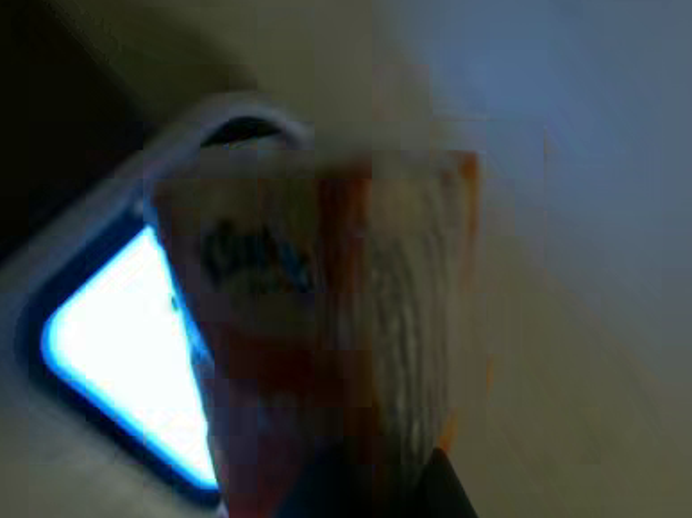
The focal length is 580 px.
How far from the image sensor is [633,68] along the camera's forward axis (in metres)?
0.15

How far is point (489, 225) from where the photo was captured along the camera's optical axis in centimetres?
19.6

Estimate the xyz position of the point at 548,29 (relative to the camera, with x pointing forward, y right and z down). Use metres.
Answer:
(0.152, 0.054, -0.061)

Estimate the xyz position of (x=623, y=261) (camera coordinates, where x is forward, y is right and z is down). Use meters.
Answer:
(0.185, 0.090, 0.001)

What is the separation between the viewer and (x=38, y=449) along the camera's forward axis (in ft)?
0.40

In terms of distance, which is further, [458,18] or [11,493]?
[458,18]

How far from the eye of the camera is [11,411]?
0.12 m

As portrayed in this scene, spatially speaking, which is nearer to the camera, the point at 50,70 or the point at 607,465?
the point at 50,70

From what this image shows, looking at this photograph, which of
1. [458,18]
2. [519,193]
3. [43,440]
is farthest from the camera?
[519,193]

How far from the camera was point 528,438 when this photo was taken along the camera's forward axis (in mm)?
252

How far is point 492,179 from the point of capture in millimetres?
185

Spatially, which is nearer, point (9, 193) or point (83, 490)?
point (83, 490)

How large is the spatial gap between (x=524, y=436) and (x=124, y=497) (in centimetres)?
17.9

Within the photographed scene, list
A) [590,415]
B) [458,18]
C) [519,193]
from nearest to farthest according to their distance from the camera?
[458,18] < [519,193] < [590,415]

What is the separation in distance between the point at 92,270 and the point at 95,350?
17 millimetres

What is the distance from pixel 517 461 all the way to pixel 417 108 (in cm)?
17.2

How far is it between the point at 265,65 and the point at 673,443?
0.692ft

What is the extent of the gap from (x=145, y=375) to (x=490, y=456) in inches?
7.30

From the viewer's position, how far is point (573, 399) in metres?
0.23

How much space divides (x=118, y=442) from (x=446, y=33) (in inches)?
5.30

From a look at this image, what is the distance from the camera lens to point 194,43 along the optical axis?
0.19 metres

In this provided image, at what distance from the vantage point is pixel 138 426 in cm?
13.1

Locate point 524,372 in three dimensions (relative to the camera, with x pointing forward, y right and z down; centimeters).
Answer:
(23.1, 7.2, 4.6)
